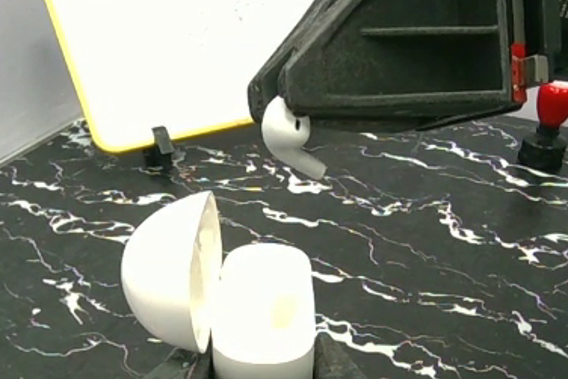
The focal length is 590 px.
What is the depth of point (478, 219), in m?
0.49
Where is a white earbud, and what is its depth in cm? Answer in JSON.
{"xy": [287, 132], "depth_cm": 17.5}
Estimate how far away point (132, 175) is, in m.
0.57
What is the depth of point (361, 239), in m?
0.48
